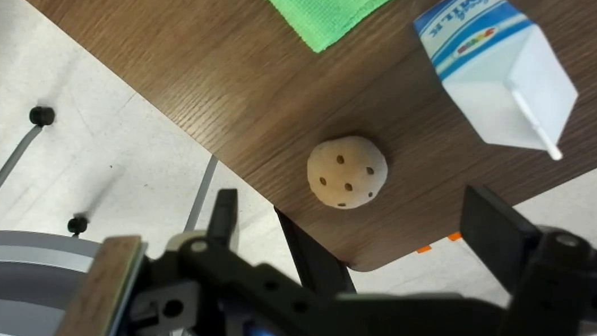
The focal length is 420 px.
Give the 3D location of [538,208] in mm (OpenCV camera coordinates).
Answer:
(676, 112, 1200)

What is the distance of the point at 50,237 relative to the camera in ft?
2.70

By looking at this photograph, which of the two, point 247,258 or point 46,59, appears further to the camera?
point 247,258

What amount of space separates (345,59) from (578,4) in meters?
0.12

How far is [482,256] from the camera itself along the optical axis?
0.497ft

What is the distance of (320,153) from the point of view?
0.899ft

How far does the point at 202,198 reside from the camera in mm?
1002

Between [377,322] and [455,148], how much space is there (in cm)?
22.3

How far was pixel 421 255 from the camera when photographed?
4.621 feet

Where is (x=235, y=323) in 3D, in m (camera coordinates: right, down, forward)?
(-0.014, 0.036, 0.095)

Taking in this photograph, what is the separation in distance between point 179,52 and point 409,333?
0.740 ft

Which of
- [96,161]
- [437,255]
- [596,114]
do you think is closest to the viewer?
[596,114]

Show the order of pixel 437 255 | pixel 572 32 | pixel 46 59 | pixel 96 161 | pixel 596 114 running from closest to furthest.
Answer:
pixel 572 32
pixel 596 114
pixel 46 59
pixel 96 161
pixel 437 255

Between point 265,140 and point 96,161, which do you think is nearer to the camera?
point 265,140

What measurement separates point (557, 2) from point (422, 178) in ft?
0.43

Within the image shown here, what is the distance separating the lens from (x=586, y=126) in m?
0.26

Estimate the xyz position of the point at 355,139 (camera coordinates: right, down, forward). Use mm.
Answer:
(37, -19, 271)

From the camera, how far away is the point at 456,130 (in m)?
0.27

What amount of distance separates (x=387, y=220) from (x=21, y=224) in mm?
1542

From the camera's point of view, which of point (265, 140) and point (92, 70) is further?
point (92, 70)

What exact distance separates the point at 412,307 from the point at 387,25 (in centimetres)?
18.4

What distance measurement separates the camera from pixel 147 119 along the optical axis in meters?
1.12

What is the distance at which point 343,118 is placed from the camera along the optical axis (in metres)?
0.28
